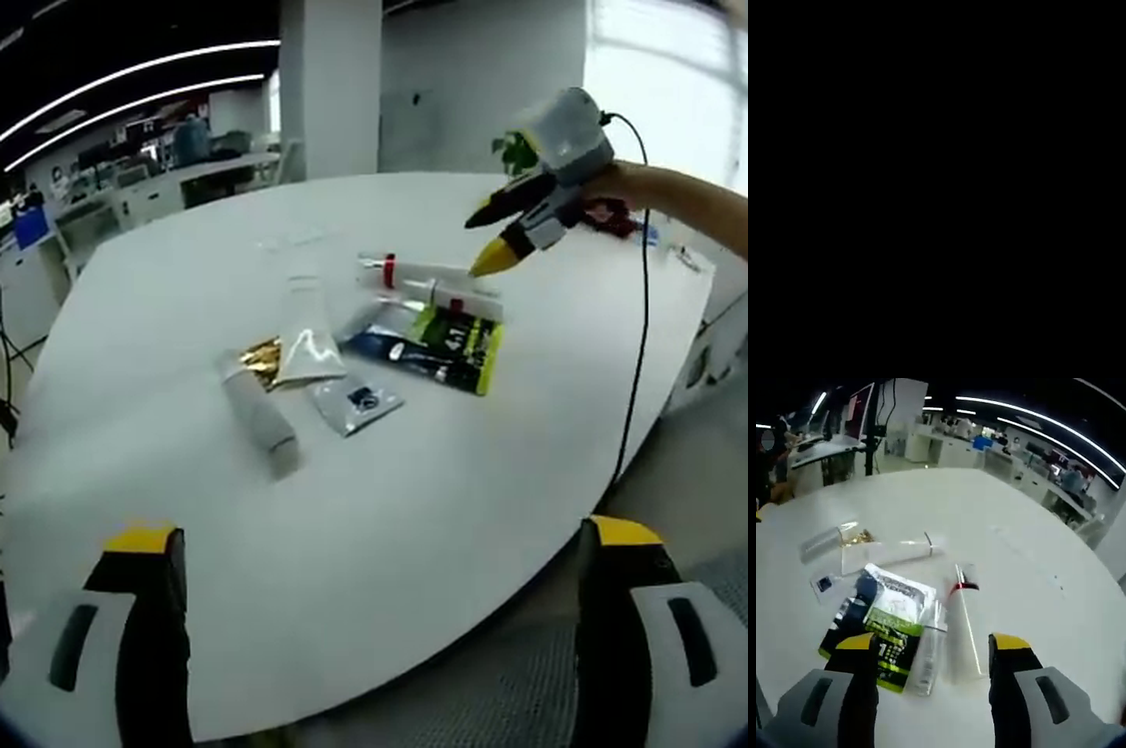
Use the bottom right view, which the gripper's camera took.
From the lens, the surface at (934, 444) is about 2.762 metres away.
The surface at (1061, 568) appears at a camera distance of 0.386 metres.
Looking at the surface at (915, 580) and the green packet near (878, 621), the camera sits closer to the green packet near (878, 621).
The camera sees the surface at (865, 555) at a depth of 0.248 metres.
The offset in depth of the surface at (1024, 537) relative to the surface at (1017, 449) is -3.055 metres.
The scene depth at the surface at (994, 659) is 0.078 metres.
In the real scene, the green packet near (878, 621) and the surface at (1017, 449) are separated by 5.218 metres, point to point.
